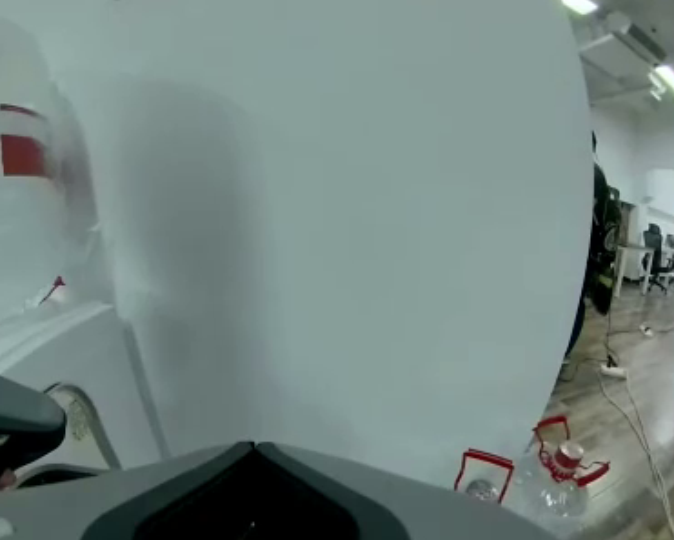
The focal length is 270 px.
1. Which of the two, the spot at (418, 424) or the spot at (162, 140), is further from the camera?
The spot at (418, 424).
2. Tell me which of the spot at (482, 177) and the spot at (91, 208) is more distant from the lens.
The spot at (482, 177).
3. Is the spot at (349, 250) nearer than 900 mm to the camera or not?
Yes.
